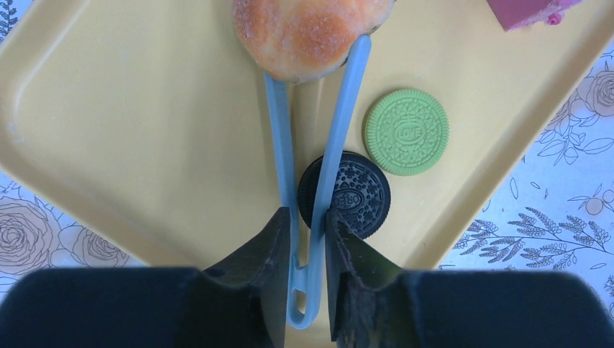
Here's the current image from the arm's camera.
To line the gripper up with the orange sugared bun located at <297, 34>, it needs to move 4 millimeters to the left.
Along the gripper's pointing direction, the orange sugared bun located at <297, 34> lies ahead of the fingertips by 36 millimeters.
